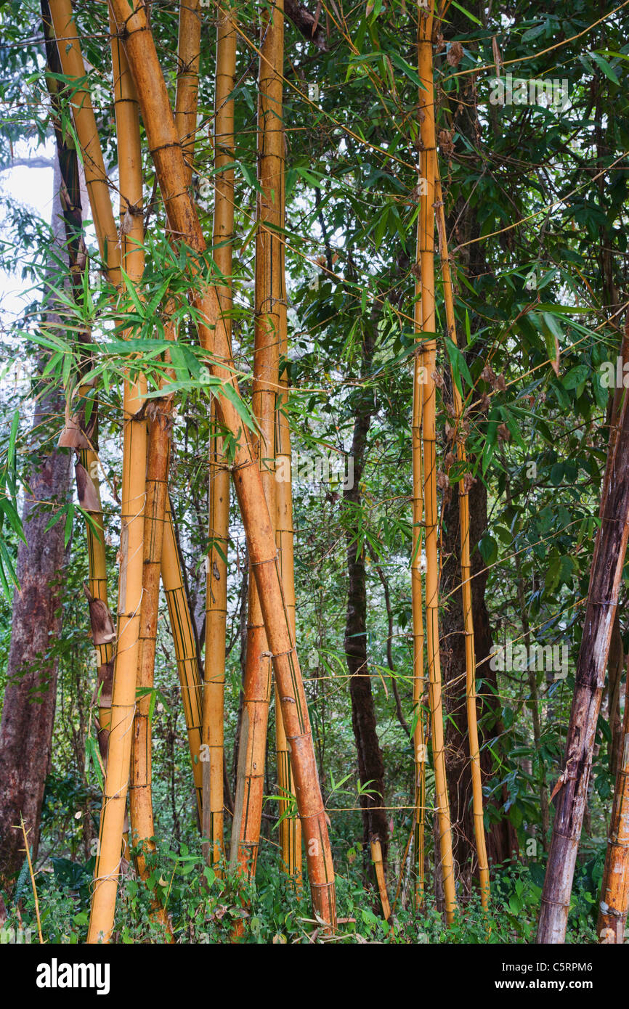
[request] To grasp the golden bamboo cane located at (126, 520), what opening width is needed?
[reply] 0.07 metres
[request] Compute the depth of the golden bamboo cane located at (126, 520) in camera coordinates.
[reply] 3.45 metres
